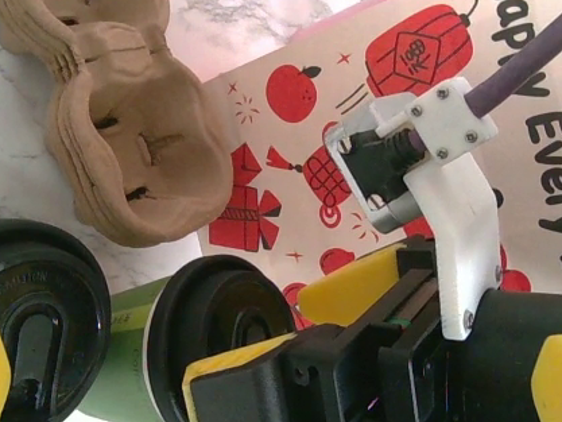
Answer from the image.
The green-sided cup at <127, 357> has a depth from the camera of 22.8 cm.
The camera is separated from the brown pulp cup carrier at <93, 74> by 27.6 cm.
Relative to the camera, the surface at <123, 42> sits at a depth of 28.6 cm.
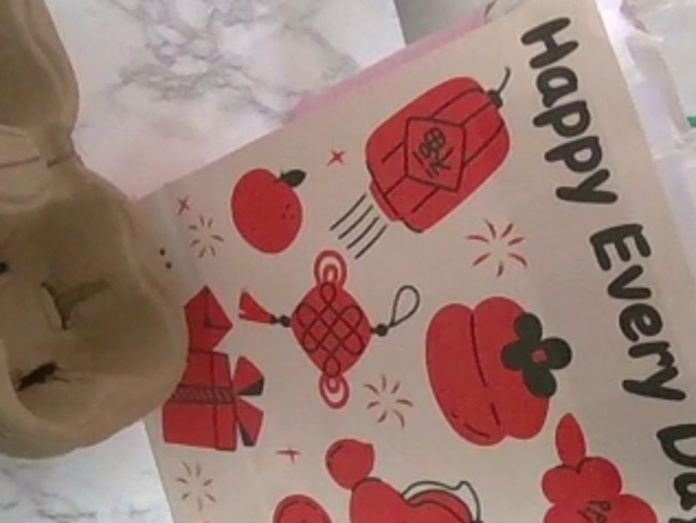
The surface at <137, 387> has a depth from the camera of 33.7 cm.
The camera is separated from the surface at <242, 434> by 39.1 cm.
Relative to the camera, the pink paper bag at <501, 319> sits at a depth of 31.9 cm.
